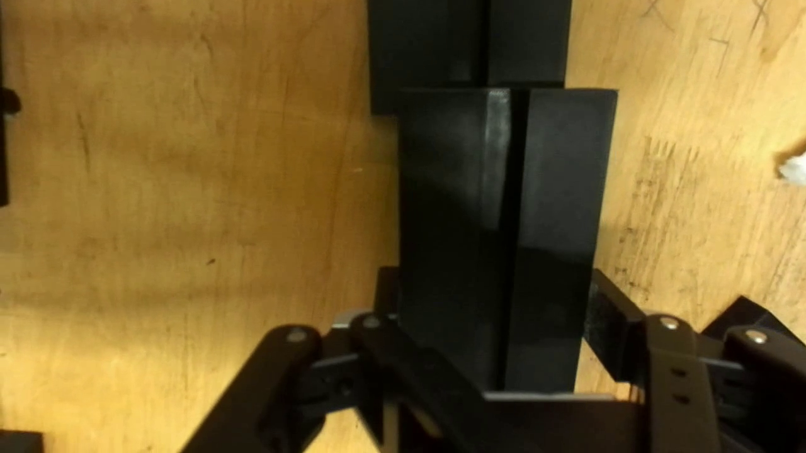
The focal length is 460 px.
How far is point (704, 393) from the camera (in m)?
0.09
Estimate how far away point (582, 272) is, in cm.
14.2
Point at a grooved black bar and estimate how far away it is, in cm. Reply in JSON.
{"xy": [454, 120], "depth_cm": 12.6}
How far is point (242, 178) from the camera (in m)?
0.17
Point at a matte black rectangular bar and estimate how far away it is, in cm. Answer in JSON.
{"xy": [569, 128], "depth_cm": 12.8}
